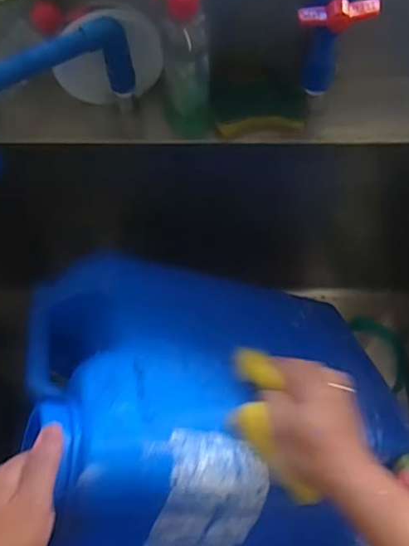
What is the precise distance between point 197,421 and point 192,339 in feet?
0.391

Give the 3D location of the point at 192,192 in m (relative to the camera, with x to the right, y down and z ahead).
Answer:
(-0.022, -0.144, 0.943)

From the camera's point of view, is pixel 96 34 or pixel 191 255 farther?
pixel 191 255

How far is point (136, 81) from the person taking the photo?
57.3cm

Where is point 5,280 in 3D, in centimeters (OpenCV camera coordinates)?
(-29.3, 1.0, 77.8)

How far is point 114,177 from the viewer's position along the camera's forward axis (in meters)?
0.886

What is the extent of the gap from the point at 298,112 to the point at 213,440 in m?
0.359

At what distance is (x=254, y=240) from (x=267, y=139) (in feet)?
1.362

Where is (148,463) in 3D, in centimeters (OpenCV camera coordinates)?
(-4.4, 15.1, 42.1)

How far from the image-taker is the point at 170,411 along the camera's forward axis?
1.496ft

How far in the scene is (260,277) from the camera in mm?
992

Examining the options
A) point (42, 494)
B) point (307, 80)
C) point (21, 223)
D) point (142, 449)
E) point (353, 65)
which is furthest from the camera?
point (21, 223)

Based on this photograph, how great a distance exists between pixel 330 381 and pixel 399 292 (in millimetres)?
476

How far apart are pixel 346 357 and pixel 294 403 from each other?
0.620ft

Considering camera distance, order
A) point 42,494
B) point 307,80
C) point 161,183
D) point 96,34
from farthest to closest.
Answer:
point 161,183 > point 307,80 > point 96,34 > point 42,494

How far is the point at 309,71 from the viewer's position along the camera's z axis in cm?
54.2

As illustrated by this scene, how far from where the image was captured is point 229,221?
96.8cm

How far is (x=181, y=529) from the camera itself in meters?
0.437

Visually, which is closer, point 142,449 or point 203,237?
point 142,449

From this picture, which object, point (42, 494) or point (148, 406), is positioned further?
point (148, 406)

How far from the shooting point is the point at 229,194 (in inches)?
37.63

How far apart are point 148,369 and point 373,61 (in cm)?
47.6

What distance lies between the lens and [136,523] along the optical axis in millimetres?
431
